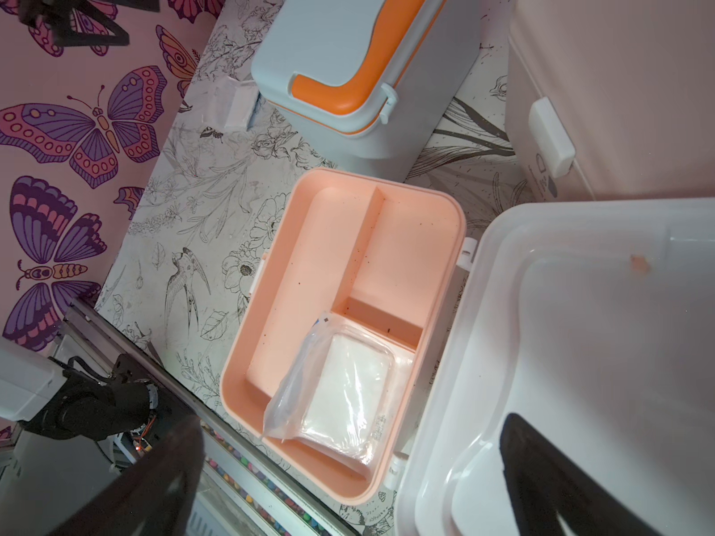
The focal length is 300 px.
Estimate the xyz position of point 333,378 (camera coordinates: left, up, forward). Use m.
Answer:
(0.020, -0.084, 0.248)

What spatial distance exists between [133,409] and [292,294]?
1.089 feet

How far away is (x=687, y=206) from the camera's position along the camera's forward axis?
0.149 metres

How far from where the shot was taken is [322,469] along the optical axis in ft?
0.741

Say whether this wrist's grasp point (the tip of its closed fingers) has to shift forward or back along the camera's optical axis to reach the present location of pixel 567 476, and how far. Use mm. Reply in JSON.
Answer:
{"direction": "back", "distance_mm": 25}

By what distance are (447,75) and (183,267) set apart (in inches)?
18.64

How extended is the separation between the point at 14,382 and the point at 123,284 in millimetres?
288

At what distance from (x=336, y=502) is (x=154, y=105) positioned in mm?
755

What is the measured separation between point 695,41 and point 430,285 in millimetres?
193

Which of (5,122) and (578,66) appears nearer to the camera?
(578,66)

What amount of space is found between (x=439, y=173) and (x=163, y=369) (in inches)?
19.67

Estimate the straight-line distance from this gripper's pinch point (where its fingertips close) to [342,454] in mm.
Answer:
165

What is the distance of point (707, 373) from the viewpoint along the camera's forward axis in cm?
14.1

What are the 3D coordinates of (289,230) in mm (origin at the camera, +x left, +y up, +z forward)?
(65, 34, 283)

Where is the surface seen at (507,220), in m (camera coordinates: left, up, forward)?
(-0.100, 0.030, 0.205)

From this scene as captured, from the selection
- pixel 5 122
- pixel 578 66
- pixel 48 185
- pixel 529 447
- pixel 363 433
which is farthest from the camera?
pixel 48 185

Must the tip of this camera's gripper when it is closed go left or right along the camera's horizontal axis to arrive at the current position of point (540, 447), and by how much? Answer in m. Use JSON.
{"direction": "right", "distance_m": 0.049}

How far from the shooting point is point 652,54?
0.173 metres

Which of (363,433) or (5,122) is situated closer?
(363,433)

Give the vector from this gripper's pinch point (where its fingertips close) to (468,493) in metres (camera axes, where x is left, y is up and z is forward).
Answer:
(-0.070, -0.080, 0.094)

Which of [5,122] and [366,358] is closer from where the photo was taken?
[366,358]

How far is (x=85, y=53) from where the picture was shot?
1.677 feet

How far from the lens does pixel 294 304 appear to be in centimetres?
28.2

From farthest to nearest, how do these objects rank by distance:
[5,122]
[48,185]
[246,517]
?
[48,185] > [5,122] > [246,517]

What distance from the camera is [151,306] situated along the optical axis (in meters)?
0.513

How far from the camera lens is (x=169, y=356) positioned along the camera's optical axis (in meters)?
0.474

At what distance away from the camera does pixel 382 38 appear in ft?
0.812
